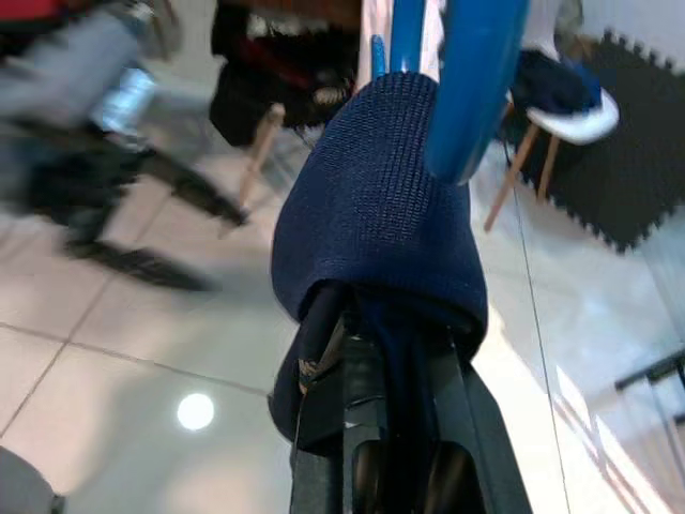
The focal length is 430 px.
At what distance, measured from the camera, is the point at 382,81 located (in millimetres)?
96

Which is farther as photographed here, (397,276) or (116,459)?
(116,459)

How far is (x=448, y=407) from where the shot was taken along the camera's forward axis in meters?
0.065

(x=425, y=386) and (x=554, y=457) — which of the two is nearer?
(x=425, y=386)

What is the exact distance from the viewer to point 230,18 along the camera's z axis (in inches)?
37.58

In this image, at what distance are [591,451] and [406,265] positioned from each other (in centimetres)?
108.9

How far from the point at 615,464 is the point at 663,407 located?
0.226 m

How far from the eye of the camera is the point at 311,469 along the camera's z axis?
0.063m

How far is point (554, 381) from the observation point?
1.026 metres

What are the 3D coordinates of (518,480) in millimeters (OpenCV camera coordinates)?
(27, 35, 65)

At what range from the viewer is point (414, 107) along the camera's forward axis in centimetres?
9.1

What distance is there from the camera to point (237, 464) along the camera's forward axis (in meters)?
0.815

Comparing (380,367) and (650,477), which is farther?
(650,477)

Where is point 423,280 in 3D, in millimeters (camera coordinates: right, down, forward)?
(16, 6, 86)

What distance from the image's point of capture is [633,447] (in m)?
0.956

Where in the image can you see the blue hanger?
(471,75)

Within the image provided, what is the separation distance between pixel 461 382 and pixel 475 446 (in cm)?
1.2

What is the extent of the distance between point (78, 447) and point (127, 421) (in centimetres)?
8.7
